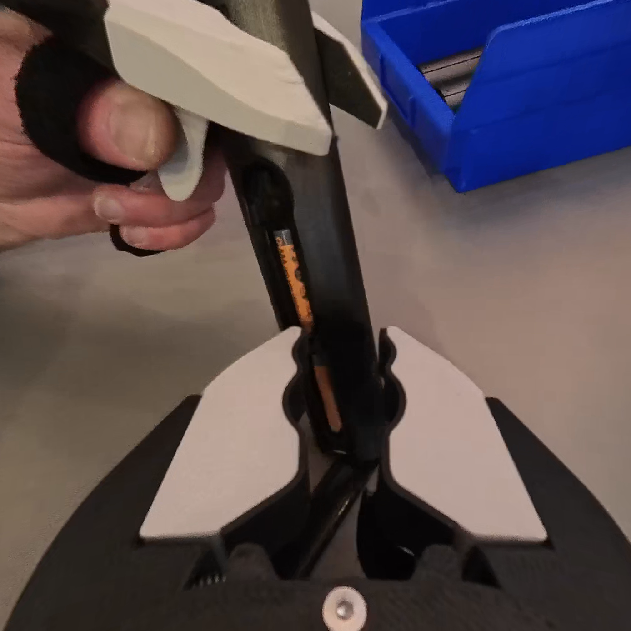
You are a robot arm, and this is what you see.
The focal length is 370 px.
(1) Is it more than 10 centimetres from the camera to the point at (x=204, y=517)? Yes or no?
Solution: no
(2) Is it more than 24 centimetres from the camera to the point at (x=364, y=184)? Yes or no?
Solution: yes
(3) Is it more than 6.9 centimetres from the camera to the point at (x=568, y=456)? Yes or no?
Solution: yes
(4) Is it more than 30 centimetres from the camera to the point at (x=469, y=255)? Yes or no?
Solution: no
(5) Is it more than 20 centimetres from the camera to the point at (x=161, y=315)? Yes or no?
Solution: yes
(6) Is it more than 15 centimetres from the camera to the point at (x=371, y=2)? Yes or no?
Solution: yes
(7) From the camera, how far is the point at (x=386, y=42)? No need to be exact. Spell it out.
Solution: thirty-three centimetres
